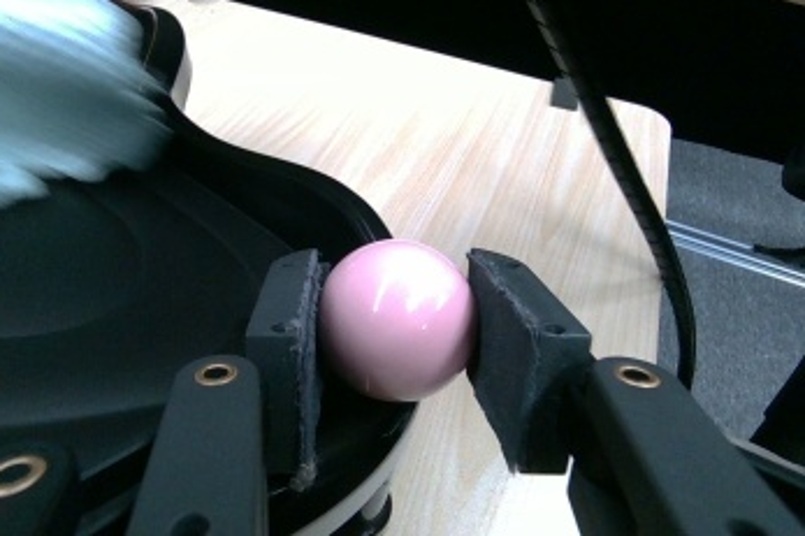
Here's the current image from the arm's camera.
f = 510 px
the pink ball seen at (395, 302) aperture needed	2.9 cm
